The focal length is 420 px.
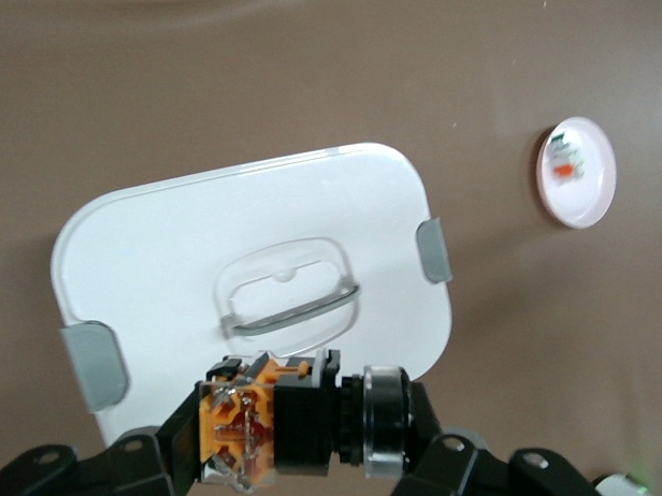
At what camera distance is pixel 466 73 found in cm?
61.7

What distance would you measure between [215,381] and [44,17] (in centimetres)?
45.8

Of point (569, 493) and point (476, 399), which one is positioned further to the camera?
point (476, 399)

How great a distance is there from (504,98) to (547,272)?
0.290 metres

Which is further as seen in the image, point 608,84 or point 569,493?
point 608,84

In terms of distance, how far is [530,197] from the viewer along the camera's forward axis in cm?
66.7

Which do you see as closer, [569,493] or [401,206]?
[569,493]

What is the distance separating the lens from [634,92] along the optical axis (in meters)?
0.770

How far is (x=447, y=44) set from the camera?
0.603 m

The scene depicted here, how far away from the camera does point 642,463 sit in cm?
78.5

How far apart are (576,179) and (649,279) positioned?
11.22 inches

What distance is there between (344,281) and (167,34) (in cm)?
33.6

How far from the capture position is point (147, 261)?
31.1 centimetres

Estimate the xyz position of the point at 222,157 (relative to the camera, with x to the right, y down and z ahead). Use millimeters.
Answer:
(-124, -104, 481)

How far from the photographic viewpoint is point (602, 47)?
0.735 meters

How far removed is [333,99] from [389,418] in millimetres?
475

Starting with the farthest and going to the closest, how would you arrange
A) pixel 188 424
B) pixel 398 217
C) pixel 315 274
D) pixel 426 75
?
pixel 426 75
pixel 398 217
pixel 315 274
pixel 188 424

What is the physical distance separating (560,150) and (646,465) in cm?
64.0

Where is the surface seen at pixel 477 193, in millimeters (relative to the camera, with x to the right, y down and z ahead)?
(221, -82, 626)

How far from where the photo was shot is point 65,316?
0.294 m

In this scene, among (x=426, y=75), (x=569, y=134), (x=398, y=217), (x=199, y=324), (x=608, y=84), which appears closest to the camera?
(x=199, y=324)

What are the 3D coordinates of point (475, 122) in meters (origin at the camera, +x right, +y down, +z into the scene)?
(0.217, -0.188, 0.623)

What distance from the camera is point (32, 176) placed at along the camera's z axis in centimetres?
41.1
